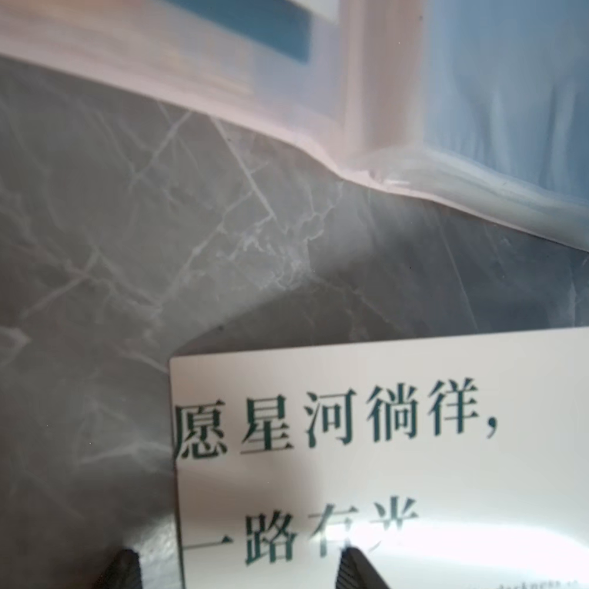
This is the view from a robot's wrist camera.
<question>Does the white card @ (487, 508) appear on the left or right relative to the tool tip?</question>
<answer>Right</answer>
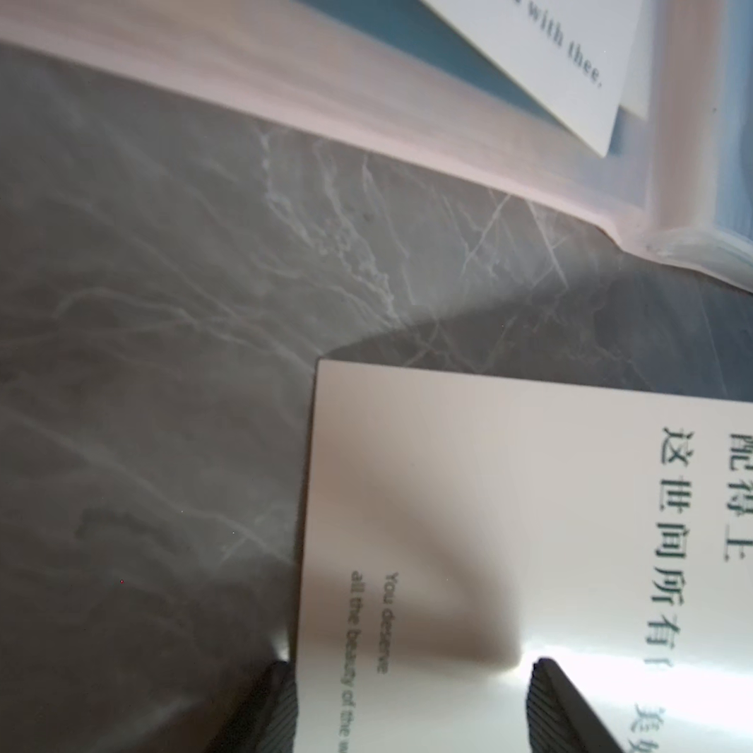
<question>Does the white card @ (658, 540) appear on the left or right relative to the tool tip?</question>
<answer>Right</answer>
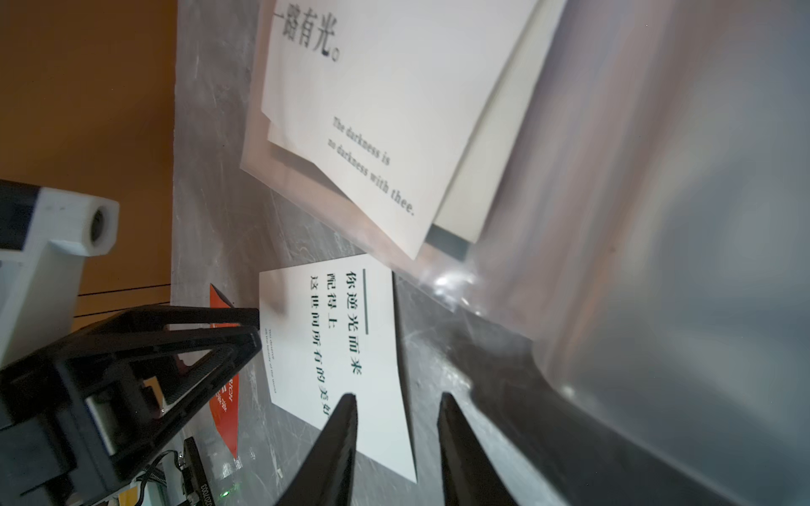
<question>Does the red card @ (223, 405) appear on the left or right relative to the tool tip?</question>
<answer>Left</answer>
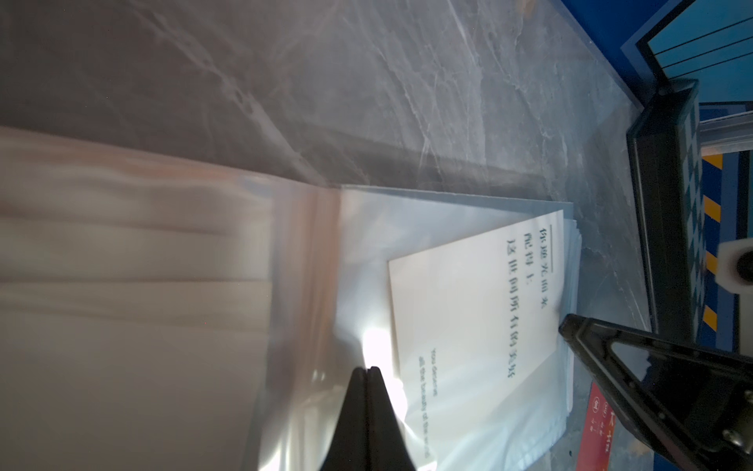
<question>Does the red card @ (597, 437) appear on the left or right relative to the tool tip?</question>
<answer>Right</answer>
